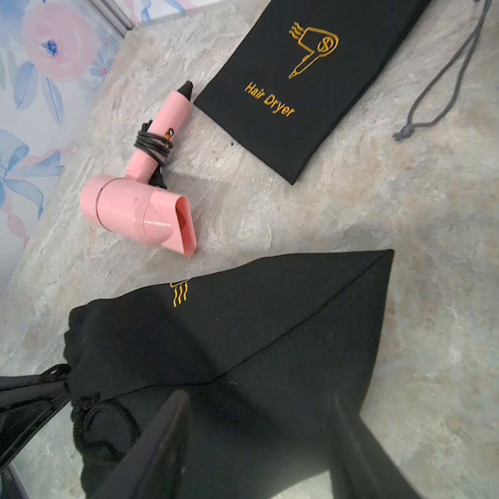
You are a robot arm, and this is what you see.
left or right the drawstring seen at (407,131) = Right.
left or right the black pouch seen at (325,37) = Right.
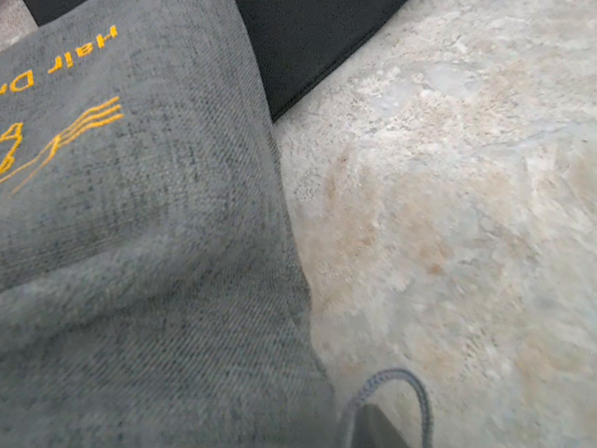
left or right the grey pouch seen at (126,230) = Left.
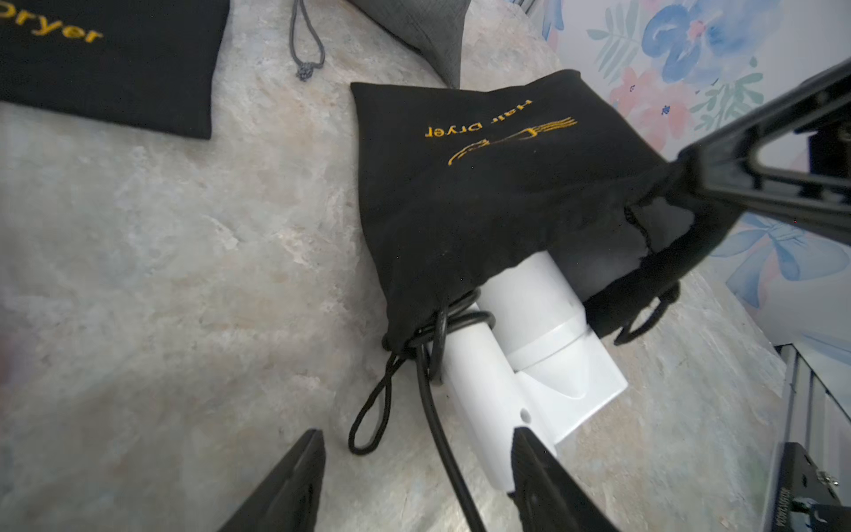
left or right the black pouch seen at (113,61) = Left.
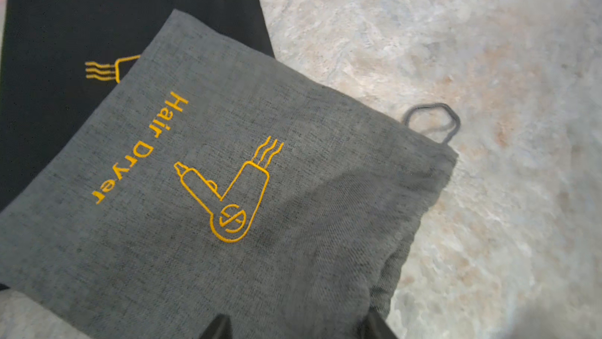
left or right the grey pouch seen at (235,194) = Left.
